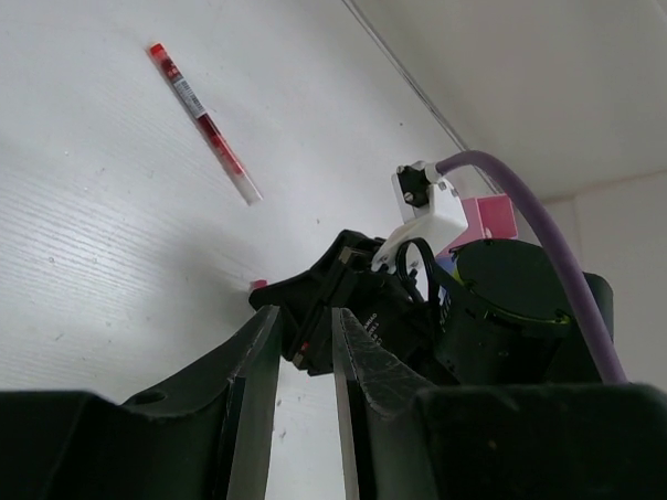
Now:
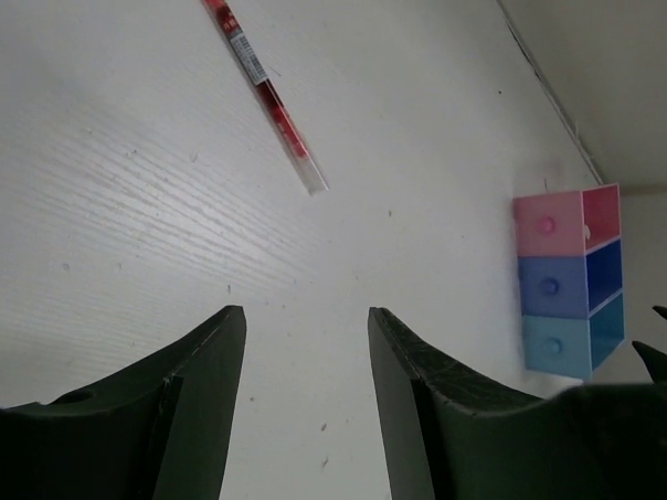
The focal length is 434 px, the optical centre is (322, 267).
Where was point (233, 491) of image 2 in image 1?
hidden
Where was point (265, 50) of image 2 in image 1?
[202, 91]
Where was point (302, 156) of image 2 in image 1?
[239, 173]
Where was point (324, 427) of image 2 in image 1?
[279, 403]
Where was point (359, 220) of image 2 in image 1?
[292, 226]
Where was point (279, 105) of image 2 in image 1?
[217, 133]
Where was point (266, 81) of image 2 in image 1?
[205, 114]
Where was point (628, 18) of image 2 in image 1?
[492, 63]
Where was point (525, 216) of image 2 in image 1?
hidden
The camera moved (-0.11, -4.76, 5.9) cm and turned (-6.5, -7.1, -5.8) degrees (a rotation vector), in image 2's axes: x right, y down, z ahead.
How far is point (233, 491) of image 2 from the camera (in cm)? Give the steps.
In image 1: hidden, so can't triangulate
Depth ≈ 26.7 cm
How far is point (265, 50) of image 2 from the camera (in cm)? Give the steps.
In image 1: (202, 91)
Lens distortion: small
Without the rotation = (202, 91) rotated by (6.5, 7.1, 5.8) degrees = (275, 27)
Parallax in y = 27 - 50 = -23 px
Pixels from centre = 27 - 267 = -240 px
Depth = (focal length × move down - pixels from centre × move ahead) / parallax = (434 × (-4.76) - (-240) × 5.9) / (-23) = (-2065.84 - (-1416)) / (-23) = -649.84 / (-23) = 28.3 cm
